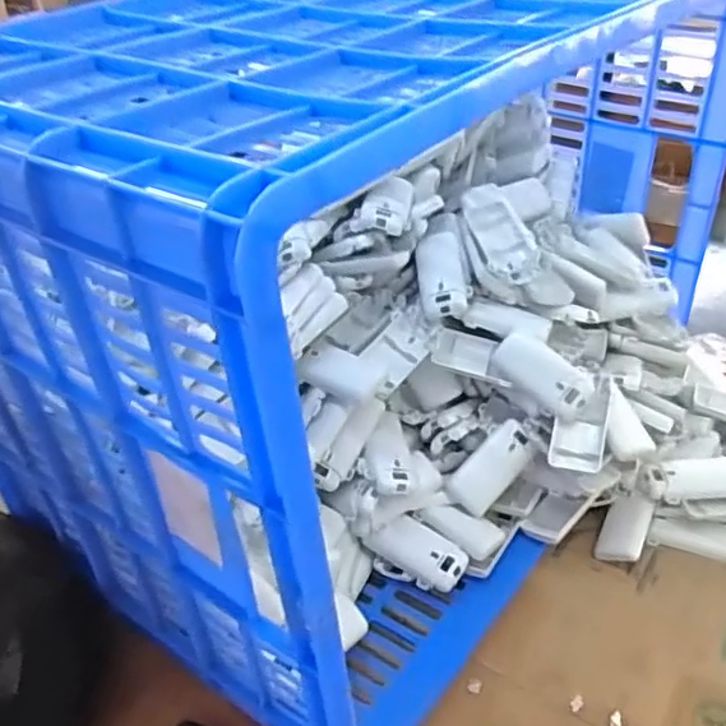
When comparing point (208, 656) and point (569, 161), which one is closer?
point (208, 656)

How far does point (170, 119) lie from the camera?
0.407 metres

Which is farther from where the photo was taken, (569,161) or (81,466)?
(569,161)

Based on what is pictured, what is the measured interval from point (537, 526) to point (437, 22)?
43.0 centimetres

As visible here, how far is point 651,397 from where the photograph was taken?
72.1 cm

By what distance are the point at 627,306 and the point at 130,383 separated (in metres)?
0.523

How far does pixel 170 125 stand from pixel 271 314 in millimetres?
171

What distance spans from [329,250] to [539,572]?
35.5cm

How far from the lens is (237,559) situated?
1.489 feet

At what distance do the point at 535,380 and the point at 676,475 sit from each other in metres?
0.172

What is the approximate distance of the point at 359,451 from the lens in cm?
66.2

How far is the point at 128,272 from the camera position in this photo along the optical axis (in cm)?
34.6

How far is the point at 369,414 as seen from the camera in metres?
0.660

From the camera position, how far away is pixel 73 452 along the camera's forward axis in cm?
54.2

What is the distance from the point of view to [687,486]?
0.682m

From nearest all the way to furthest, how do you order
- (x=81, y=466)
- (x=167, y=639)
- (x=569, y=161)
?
(x=81, y=466) < (x=167, y=639) < (x=569, y=161)

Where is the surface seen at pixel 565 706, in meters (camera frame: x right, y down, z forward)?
(0.163, 0.274, 0.576)

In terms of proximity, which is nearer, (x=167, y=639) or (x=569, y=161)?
(x=167, y=639)

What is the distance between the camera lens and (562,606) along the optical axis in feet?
2.121

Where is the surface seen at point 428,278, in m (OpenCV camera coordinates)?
(0.063, -0.078, 0.707)

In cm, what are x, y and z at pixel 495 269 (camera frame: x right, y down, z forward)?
(12.6, -8.6, 70.3)

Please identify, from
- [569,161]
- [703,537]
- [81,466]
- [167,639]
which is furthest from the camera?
[569,161]

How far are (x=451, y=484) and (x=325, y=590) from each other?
29.9 cm
